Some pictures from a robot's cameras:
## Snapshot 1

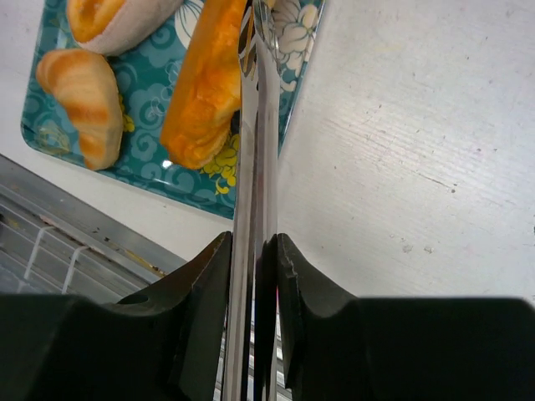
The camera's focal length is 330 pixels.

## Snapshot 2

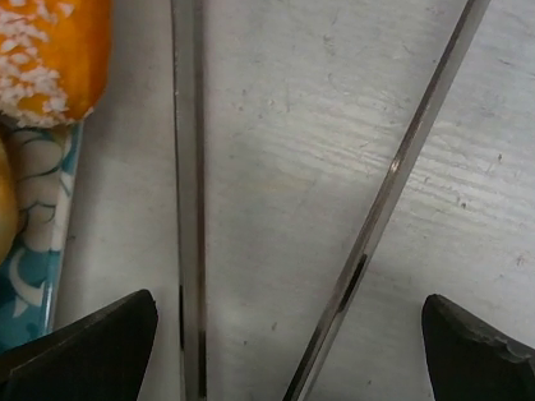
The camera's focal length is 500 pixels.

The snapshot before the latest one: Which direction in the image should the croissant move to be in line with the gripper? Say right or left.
Right
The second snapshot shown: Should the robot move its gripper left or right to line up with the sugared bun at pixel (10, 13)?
Left
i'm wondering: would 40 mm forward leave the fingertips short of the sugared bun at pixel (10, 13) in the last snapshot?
No
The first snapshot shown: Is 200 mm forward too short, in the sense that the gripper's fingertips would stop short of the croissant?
No
